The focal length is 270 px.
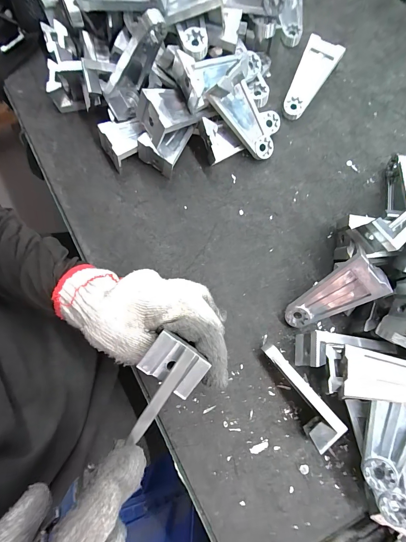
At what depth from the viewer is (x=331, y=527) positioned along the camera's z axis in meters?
0.242

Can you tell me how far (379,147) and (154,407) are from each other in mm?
377

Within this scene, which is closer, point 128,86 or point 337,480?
point 337,480

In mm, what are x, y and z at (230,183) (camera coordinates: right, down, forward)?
(33, -103, 325)

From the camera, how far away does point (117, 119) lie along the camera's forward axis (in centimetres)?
31.2

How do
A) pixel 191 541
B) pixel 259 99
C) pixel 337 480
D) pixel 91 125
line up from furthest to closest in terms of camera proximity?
pixel 191 541 > pixel 91 125 > pixel 259 99 > pixel 337 480

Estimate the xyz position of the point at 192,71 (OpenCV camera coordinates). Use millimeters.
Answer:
(-10, -190, 267)

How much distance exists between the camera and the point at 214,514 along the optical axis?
0.249m

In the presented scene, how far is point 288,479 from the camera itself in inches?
10.00

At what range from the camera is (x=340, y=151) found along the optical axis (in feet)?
1.079

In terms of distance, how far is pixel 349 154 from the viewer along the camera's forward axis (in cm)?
32.7

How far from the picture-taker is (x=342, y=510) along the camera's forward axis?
245mm

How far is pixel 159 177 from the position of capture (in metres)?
0.328

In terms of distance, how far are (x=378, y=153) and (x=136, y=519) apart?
0.873 m

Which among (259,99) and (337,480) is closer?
(337,480)

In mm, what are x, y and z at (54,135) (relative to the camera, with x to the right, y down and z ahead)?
(-182, -164, 343)

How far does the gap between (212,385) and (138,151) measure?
10.26 inches

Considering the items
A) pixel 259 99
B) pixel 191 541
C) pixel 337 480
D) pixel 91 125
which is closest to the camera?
pixel 337 480

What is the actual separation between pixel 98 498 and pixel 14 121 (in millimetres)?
1483

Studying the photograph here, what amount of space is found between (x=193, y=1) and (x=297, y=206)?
22.2 cm

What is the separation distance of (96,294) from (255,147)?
9.30 inches

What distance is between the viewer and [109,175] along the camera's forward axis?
330 mm
